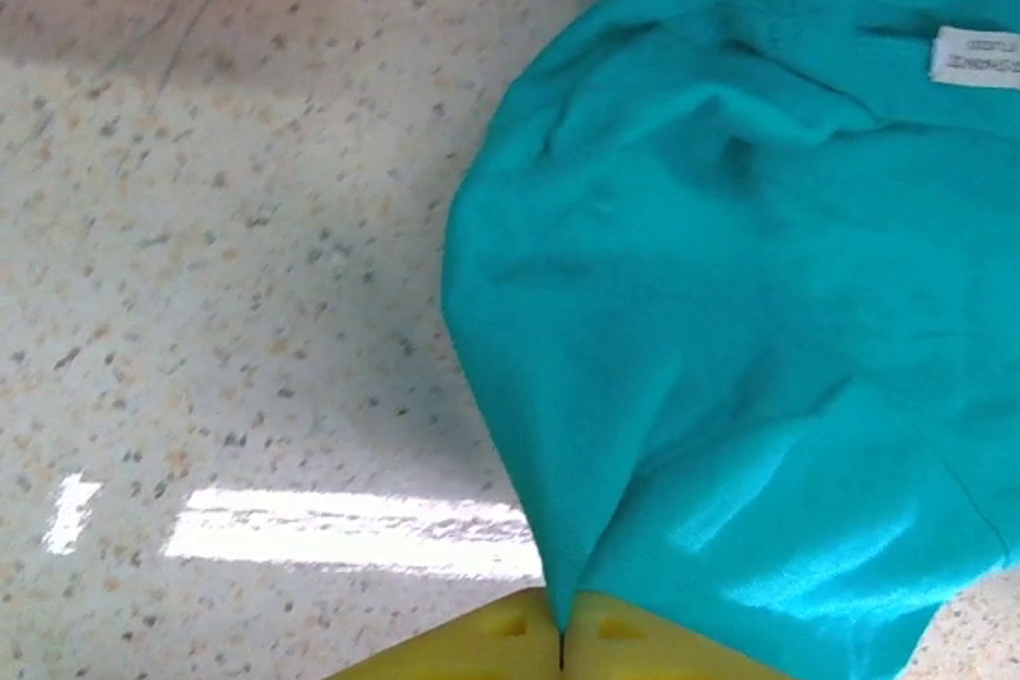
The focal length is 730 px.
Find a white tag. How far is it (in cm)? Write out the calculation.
Location: (967, 58)
Endpoints: (981, 85), (987, 32)
Size in pixels = √((987 - 981)² + (85 - 32)²) = 53 px
Actual size ≈ 1.6 cm
Depth = focal length · actual size / size in pixels = 730 · 1.6 / 53 = 22.0 cm
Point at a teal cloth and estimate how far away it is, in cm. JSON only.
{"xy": [797, 301], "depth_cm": 22.6}
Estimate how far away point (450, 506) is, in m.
0.211
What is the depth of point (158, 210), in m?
0.174
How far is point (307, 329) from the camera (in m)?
0.190
